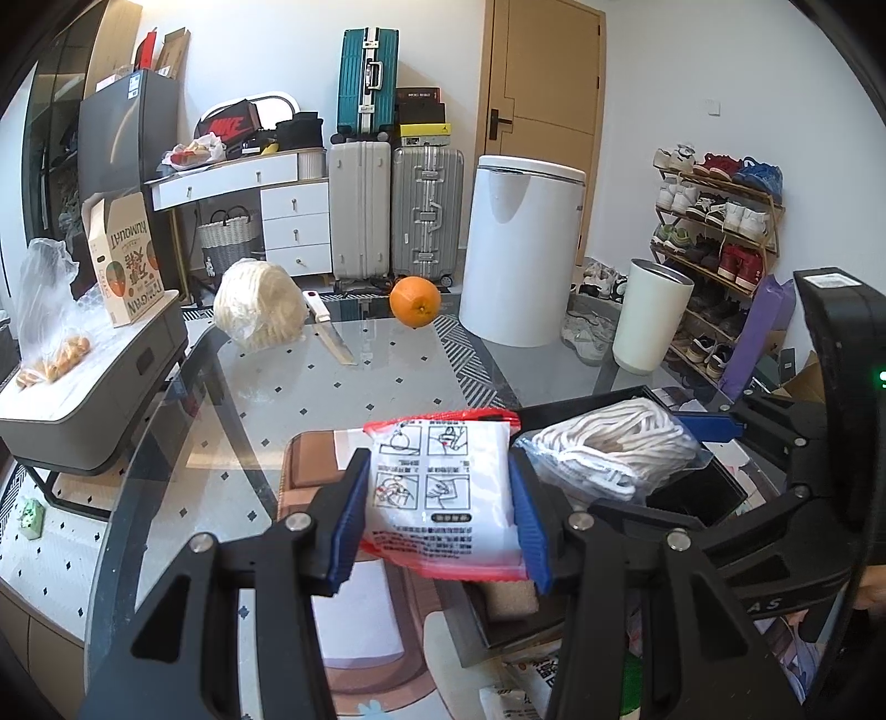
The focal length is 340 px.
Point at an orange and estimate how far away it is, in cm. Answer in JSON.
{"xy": [416, 303], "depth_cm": 39.6}
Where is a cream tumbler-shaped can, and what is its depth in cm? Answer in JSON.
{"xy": [650, 316], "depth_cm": 32.7}
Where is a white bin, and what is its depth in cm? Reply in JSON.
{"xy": [521, 250], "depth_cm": 35.3}
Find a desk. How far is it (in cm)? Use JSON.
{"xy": [343, 399], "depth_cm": 30.6}
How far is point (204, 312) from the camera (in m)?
1.431
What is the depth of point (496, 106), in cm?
163.5
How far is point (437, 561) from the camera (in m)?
0.097
